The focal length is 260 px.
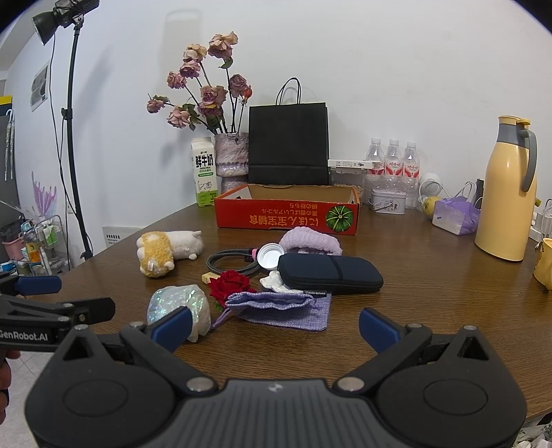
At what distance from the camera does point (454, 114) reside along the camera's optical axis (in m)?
0.64

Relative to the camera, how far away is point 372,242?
0.50 m

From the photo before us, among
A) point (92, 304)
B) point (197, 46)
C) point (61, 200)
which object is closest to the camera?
point (92, 304)

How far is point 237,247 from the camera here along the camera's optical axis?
19.43 inches

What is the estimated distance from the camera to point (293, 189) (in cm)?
75.7

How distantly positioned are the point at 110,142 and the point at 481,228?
60.18 inches

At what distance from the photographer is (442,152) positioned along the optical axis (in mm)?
709

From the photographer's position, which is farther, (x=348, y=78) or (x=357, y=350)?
(x=348, y=78)

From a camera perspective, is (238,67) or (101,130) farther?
(101,130)

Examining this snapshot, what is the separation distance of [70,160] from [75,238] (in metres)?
1.01

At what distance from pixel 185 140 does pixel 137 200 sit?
412mm

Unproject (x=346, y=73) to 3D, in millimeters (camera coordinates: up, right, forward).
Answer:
(593, 235, 701)

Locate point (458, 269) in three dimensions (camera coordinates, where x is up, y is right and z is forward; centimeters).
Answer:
(-3.8, 32.9, 37.8)

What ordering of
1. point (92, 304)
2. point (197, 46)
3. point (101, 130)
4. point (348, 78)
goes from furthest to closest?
point (101, 130), point (348, 78), point (197, 46), point (92, 304)

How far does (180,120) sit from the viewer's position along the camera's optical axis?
681 mm

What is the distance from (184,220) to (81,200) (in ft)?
3.70

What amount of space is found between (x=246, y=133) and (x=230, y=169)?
13.5 cm

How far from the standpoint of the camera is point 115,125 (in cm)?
99.0

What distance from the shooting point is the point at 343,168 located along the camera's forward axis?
2.330ft

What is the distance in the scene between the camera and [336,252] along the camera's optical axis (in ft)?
1.25

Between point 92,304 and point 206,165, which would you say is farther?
point 206,165

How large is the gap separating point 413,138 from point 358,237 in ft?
1.62

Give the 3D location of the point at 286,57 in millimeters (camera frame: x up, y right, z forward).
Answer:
(678, 33, 723)
